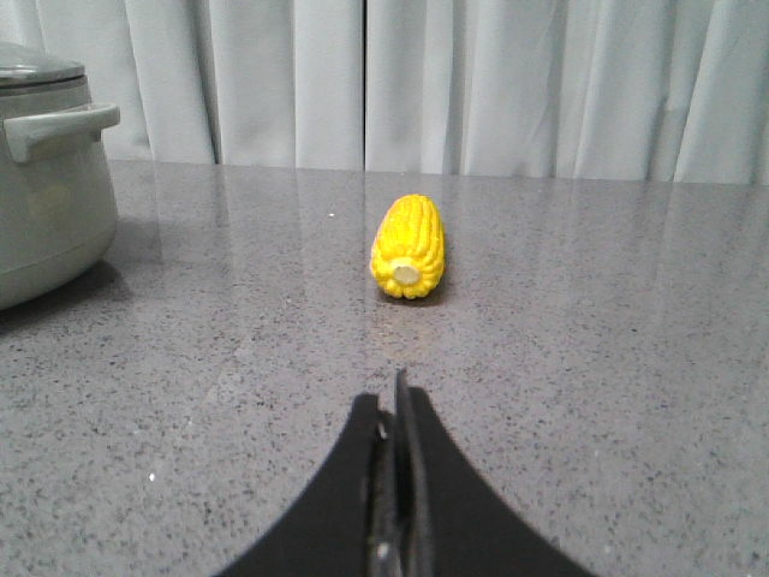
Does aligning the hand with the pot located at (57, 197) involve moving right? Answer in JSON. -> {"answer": false}
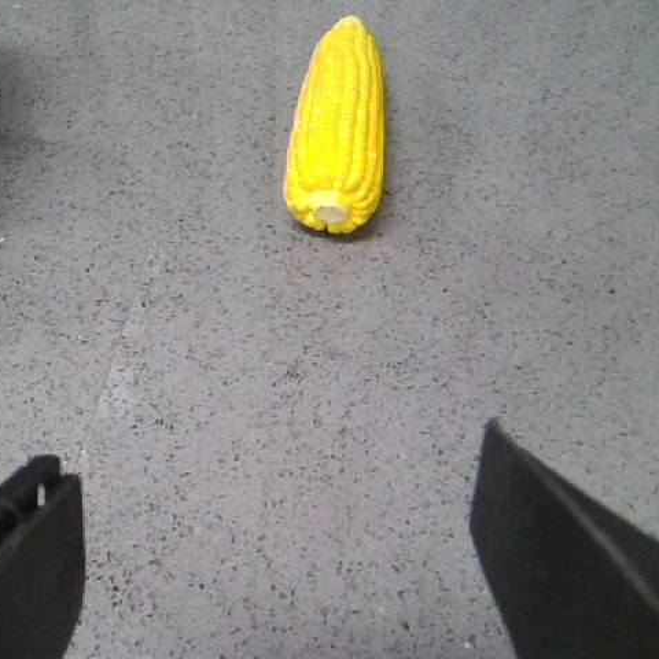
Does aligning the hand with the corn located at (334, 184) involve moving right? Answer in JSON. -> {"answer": true}
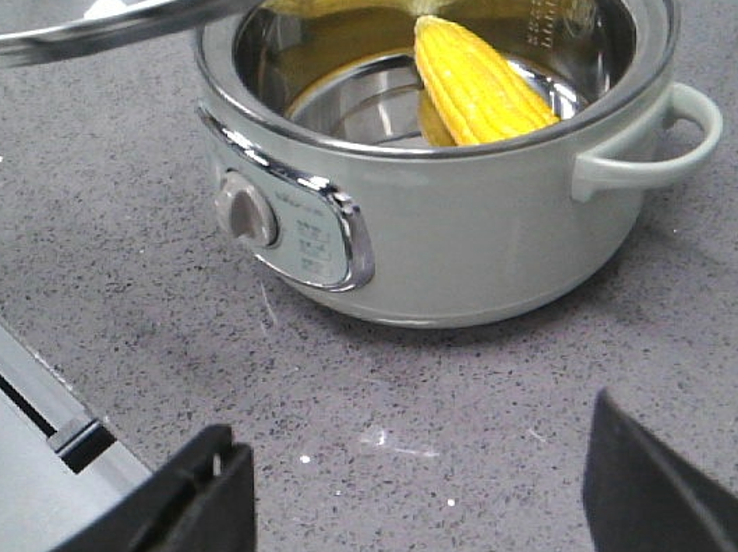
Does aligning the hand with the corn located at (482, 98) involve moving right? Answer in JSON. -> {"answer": true}
